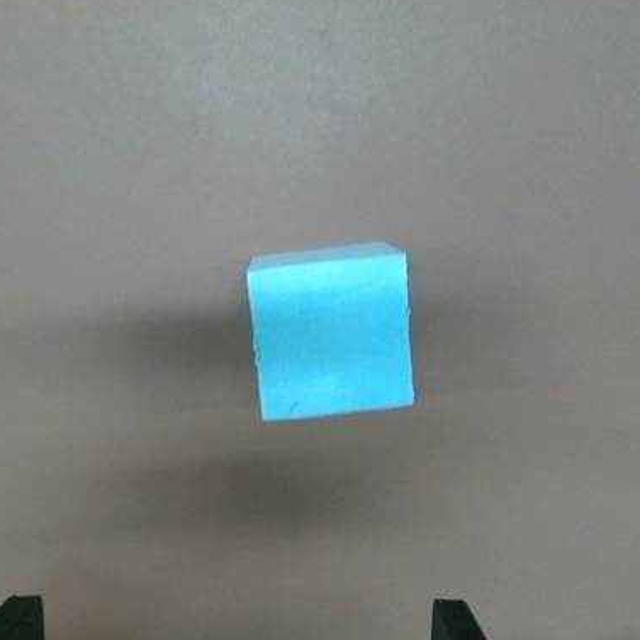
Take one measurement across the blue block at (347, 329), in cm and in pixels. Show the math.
Physical span ≈ 5.9 cm
Endpoints: (255, 340), (408, 322)
Span in the image = √((408 − 255)² + (340 − 322)²) = 154 px
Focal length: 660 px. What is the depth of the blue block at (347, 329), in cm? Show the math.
Distance from the camera = focal length × physical span ÷ span in the image = 660 × 5.9 ÷ 154 = 25.3 cm
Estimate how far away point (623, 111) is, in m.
0.291
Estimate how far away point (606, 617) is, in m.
0.360
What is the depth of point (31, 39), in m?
0.277
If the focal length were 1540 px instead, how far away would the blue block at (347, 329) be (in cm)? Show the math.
Distance from the camera = focal length × physical span ÷ span in the image = 1540 × 5.9 ÷ 154 = 59.0 cm
